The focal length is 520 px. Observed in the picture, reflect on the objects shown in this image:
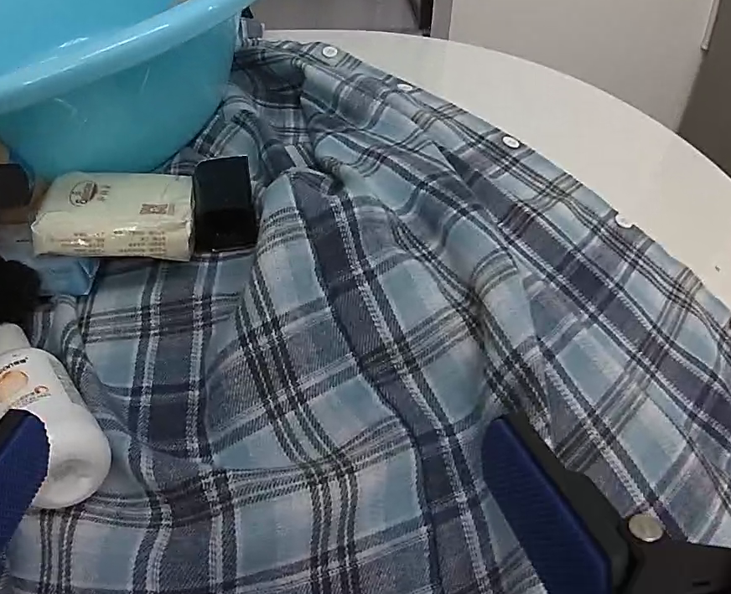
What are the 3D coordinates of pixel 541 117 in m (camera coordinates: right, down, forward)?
(0.148, -0.140, 0.384)

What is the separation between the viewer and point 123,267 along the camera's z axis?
0.23 meters

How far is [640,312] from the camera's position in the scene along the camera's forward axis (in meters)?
0.25

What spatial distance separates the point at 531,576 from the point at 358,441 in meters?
0.08

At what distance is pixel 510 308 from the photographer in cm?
20.5

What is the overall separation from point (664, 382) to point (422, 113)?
23.8cm

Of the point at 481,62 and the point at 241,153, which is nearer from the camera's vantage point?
the point at 241,153

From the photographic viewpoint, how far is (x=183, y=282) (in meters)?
0.23

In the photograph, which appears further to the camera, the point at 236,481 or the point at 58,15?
the point at 58,15

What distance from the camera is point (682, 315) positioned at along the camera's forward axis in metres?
0.25

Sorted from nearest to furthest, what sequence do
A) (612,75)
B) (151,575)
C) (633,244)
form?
1. (151,575)
2. (633,244)
3. (612,75)

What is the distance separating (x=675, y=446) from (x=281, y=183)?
0.21 m

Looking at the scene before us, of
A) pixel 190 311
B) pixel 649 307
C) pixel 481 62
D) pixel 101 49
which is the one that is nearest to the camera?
pixel 101 49

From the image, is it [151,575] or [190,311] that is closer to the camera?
[151,575]

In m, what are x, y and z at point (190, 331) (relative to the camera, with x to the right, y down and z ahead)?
(-0.077, 0.016, 0.221)

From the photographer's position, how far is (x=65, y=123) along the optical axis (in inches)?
7.93

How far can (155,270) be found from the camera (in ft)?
0.77

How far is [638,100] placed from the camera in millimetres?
1564

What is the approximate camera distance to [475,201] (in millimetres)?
260

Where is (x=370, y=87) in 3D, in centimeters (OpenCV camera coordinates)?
(0.7, -14.8, 34.7)

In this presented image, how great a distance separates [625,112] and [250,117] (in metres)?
0.34

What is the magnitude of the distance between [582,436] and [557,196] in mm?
175

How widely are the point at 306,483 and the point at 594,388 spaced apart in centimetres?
12.0
